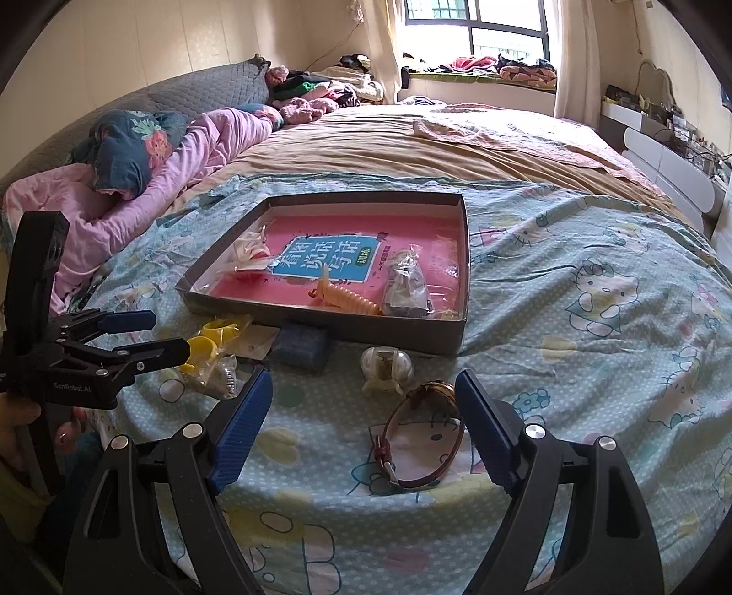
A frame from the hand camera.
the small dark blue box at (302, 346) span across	0.05 metres.
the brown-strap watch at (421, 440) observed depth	0.17 metres.
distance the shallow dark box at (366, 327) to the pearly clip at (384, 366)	0.04 metres.
